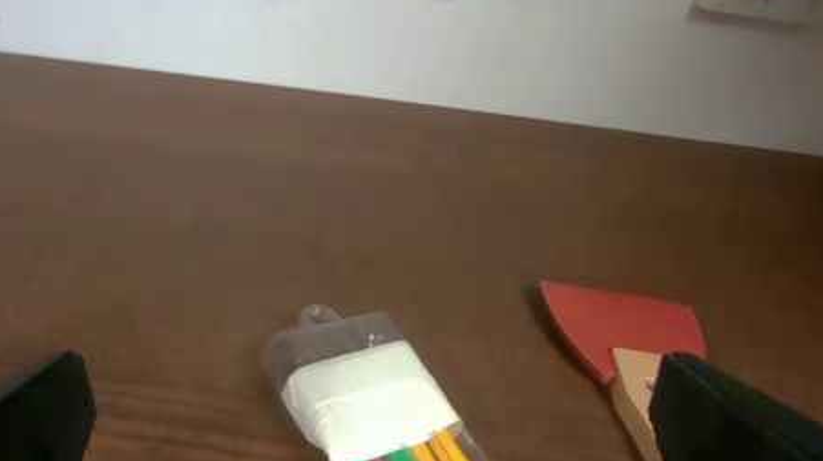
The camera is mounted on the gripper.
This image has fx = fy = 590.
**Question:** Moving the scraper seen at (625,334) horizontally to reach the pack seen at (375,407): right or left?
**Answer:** left

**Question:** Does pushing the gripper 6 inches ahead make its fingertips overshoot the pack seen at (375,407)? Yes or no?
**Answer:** Yes.

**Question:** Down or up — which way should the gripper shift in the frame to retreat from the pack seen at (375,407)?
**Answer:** up

